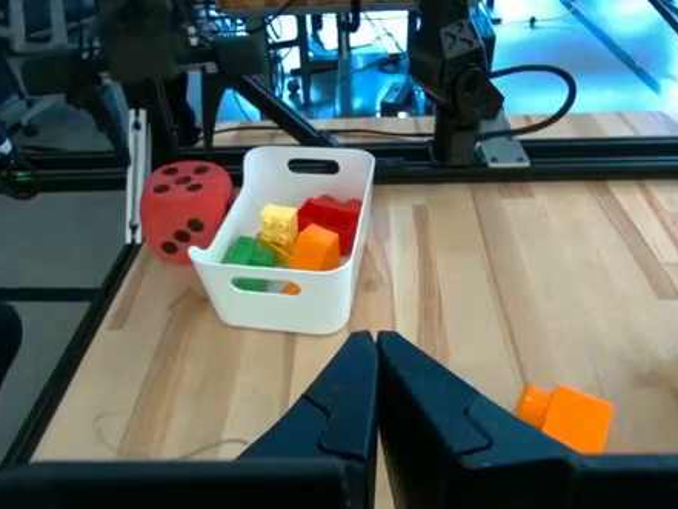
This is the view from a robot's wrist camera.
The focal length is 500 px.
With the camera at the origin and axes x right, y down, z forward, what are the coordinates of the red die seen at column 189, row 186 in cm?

(-13.9, -8.4, 48.5)

